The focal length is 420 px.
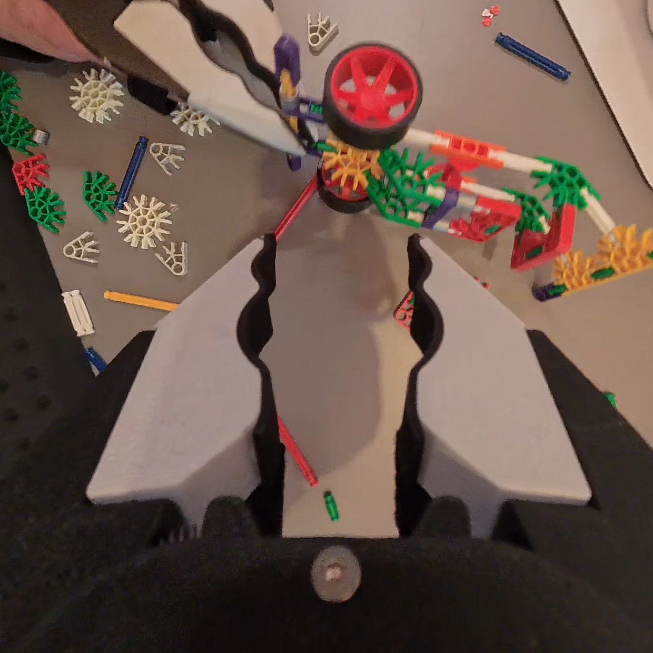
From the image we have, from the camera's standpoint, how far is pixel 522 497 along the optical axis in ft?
0.210

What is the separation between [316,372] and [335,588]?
0.246 m

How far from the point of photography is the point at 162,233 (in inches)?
11.78

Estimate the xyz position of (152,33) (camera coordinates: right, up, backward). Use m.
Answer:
(-0.078, 0.134, -0.180)

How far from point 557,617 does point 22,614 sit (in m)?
0.060

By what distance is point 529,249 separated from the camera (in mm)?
218

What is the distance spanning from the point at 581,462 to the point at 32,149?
1.253 feet

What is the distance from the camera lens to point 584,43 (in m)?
0.257

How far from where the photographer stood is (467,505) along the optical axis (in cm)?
6.9

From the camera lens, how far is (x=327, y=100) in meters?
0.168

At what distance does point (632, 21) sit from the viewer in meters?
0.252

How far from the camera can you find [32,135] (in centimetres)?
29.8

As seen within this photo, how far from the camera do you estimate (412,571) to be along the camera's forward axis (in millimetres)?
53

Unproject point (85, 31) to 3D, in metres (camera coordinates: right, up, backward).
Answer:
(-0.104, 0.128, -0.173)

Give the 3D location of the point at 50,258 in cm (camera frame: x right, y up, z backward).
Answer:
(-20.1, 5.3, -31.4)
